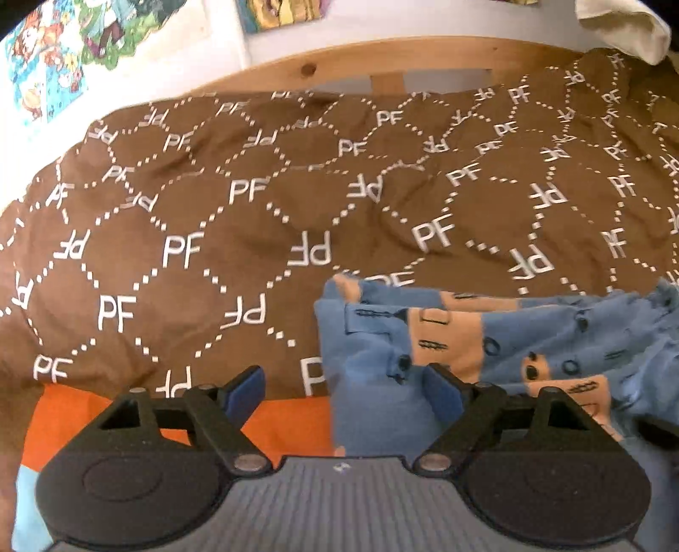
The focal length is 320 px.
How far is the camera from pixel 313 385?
0.172 m

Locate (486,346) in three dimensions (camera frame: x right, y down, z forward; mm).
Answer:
(69, 26, 139)

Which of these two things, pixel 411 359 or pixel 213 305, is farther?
pixel 213 305

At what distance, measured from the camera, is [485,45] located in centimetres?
32.4

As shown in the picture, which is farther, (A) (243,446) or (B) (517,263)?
(B) (517,263)

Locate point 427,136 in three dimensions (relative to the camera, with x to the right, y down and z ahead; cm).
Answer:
(10.0, -18.4, 32.9)

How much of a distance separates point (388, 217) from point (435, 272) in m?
0.066

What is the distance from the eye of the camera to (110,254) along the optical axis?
0.626 feet

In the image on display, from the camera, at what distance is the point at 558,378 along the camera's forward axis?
121 millimetres

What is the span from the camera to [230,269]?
0.717 feet

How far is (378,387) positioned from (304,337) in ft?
0.218

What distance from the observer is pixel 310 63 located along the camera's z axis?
347 mm

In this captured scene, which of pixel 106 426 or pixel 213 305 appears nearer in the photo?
pixel 106 426

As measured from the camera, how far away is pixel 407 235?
0.234 m

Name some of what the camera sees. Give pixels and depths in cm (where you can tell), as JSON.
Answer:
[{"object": "wooden bed rail", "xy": [382, 63], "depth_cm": 35.4}, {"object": "white cloth", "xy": [619, 30]}, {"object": "folded blue pants", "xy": [501, 352], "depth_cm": 13.8}, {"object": "brown bedspread", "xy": [238, 237], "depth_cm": 22.3}]

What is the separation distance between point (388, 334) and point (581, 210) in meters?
0.192

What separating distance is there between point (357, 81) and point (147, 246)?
0.353 m

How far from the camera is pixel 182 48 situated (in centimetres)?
34.3
